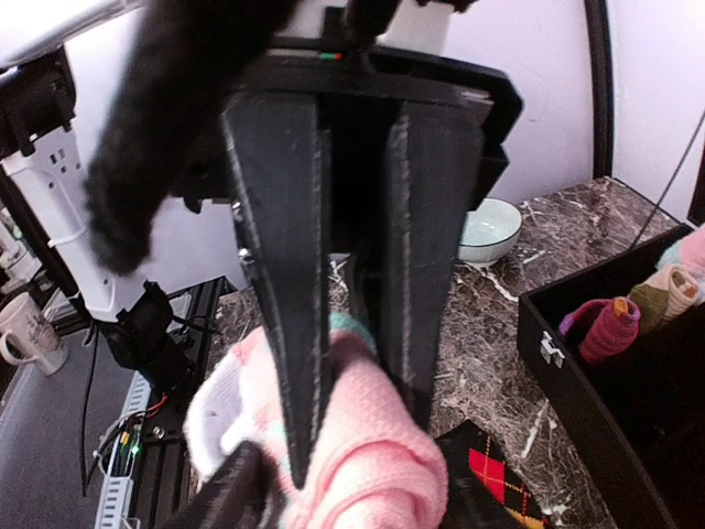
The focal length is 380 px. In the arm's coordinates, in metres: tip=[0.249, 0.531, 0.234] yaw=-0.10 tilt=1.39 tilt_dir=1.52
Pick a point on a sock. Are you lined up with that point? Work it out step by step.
Sock: pixel (613, 331)
Where the gripper would land if lowered vertically: (343, 456)
Gap right in the picture ≈ 0.176 m
Gap up in the picture ≈ 0.115 m
Picture right, in the arm's axes = (cos(yaw), sin(yaw)) = (cos(-0.10), sin(-0.10)) = (0.995, -0.100)
Picture up, in the arm's axes = (-sin(yaw), cos(yaw)) = (0.100, 0.995)
Move = gap right * picture right + gap up * picture up = 0.176 * (0.995, -0.100) + 0.115 * (0.100, 0.995) = (0.187, 0.097) m
Target = tip + move = (0.249, 0.531) + (0.187, 0.097) = (0.436, 0.628) m
Length of the move = sqrt(0.187^2 + 0.097^2) = 0.211 m
Lined up (within 0.02 m)? 0.211 >= 0.02, so no
